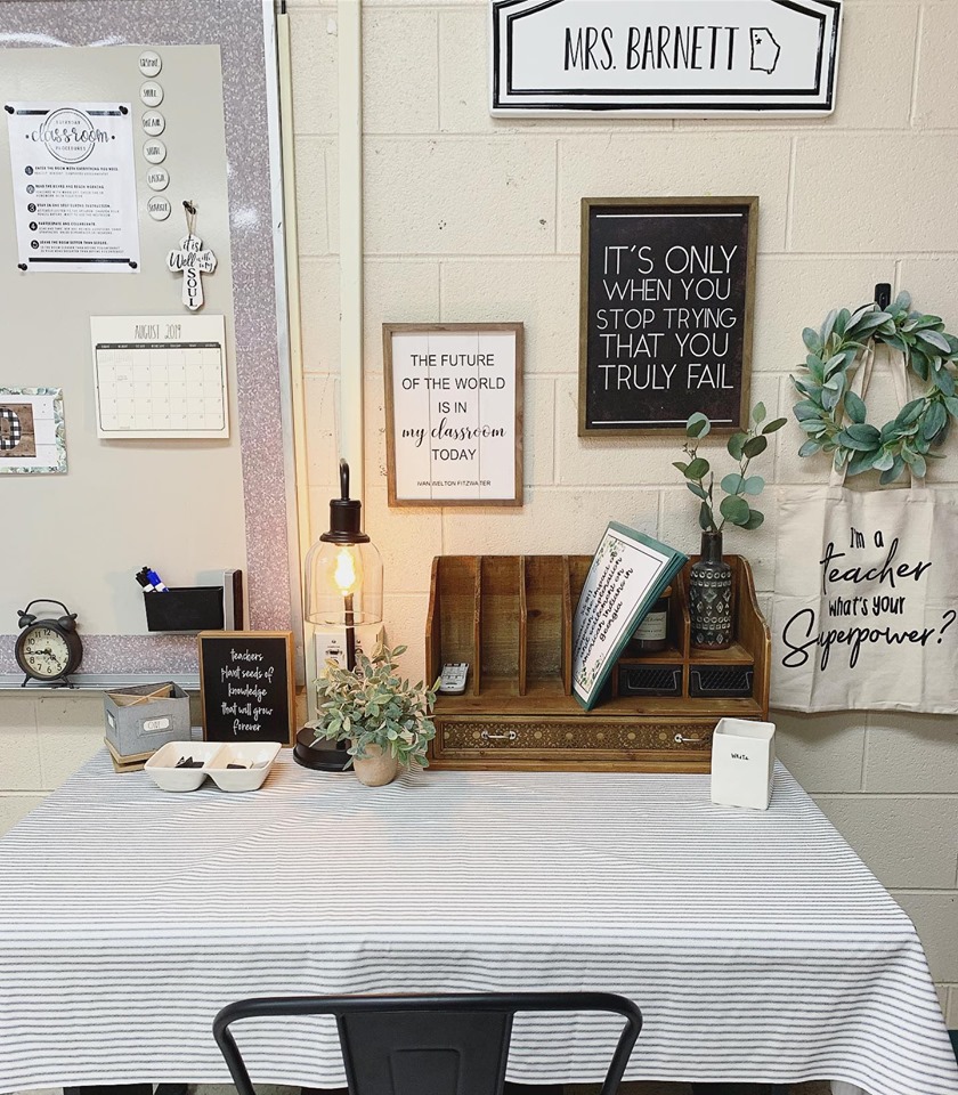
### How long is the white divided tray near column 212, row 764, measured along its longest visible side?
0.20 m.

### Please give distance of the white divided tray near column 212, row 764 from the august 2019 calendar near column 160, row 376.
0.63 m.

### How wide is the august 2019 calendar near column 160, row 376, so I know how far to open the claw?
0.22 m.

